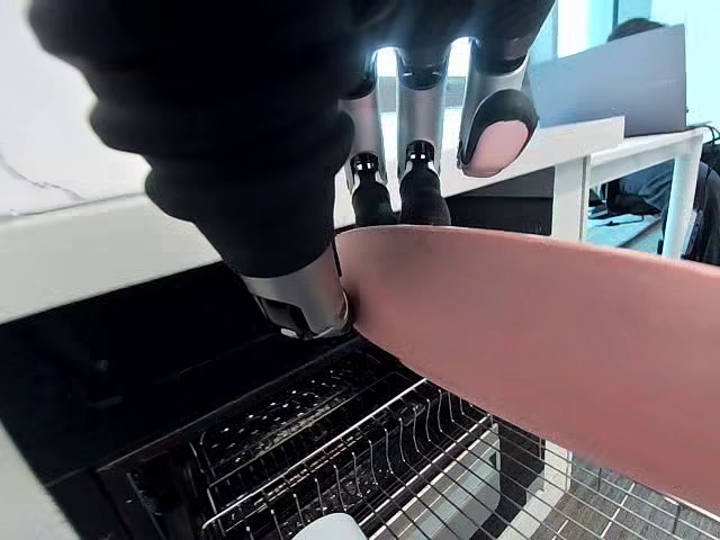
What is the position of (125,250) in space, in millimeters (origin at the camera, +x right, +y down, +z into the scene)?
(-88, -13, 132)

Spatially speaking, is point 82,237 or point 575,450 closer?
point 575,450

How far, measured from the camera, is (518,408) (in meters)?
0.075

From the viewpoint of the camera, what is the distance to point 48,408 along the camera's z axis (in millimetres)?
163

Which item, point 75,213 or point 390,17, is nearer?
point 390,17

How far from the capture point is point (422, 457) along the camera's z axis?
1.411 ft

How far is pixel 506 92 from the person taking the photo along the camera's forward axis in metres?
0.097

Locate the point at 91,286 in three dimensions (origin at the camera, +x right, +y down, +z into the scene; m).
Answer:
(-0.098, 0.001, 0.128)

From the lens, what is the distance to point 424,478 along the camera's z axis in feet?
1.410

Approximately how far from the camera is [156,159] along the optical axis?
0.169ft

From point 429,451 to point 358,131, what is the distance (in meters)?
0.422

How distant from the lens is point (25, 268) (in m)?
0.116

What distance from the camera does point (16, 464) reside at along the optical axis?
15.1 cm

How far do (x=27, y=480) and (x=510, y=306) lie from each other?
0.719 ft

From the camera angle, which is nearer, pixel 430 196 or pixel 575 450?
pixel 575 450

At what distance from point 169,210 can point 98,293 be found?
0.095 m

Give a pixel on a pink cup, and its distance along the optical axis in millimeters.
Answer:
(539, 339), 67 millimeters
